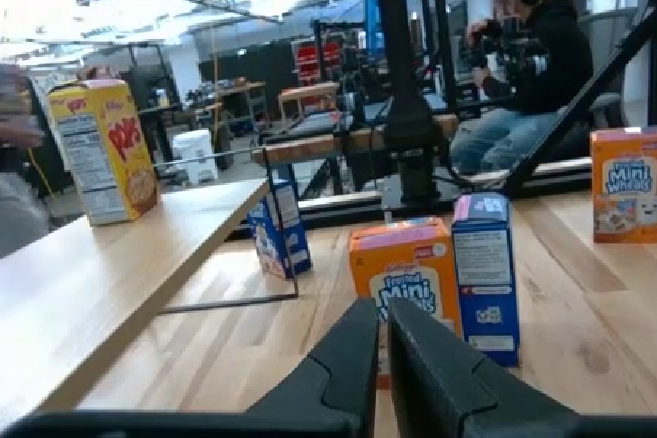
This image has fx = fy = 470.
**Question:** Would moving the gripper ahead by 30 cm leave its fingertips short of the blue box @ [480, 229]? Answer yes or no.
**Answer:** no

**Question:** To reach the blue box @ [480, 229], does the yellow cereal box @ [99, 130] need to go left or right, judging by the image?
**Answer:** right

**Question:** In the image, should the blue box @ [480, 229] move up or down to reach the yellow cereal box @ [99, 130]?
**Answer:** up

